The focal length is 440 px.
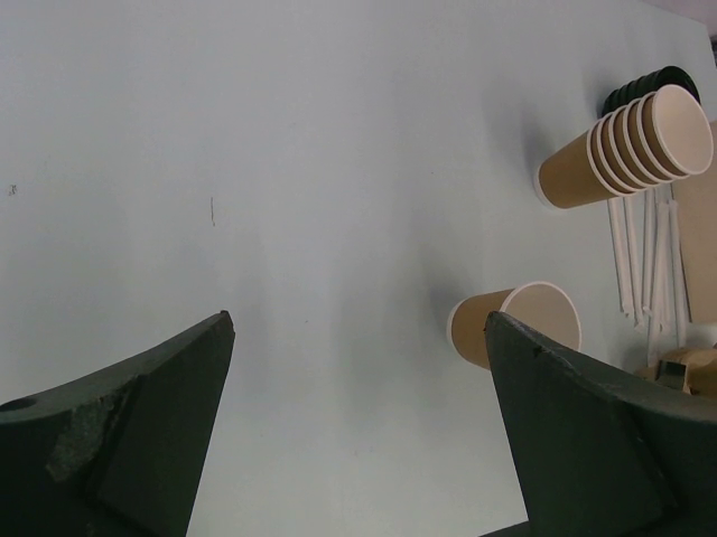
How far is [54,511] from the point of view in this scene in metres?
0.068

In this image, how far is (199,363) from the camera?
0.121 meters

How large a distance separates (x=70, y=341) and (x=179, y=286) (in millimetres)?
84

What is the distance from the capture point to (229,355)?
0.149 m

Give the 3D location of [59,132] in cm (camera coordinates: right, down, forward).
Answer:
(-23.4, -10.8, 33.5)

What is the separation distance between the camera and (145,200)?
1.150 ft

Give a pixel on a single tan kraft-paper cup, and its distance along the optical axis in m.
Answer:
(545, 309), 0.388 m

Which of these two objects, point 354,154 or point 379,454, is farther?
point 354,154

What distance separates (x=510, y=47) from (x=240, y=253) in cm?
44.1

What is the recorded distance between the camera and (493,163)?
50.9 centimetres

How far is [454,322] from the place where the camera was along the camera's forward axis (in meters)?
0.433

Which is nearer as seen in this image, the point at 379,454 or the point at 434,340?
the point at 379,454

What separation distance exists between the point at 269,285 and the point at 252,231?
50 millimetres

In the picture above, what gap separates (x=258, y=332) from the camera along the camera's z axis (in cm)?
36.8

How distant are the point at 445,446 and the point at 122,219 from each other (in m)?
0.349

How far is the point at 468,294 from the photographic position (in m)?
0.461

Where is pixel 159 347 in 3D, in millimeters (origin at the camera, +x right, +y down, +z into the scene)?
(-52, 19, 111)

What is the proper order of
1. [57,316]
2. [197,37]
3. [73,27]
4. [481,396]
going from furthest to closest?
[481,396], [197,37], [73,27], [57,316]
